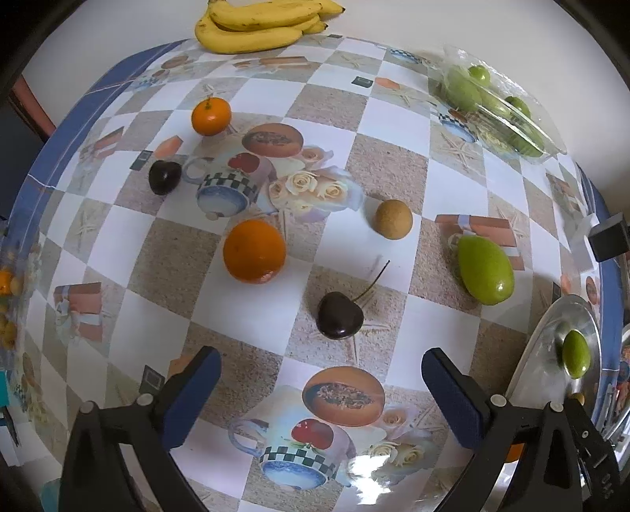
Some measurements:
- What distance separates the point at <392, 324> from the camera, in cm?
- 15.1 cm
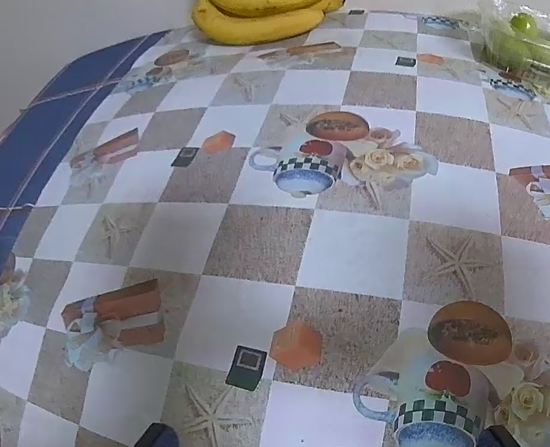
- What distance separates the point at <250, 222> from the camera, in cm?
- 27.0 cm
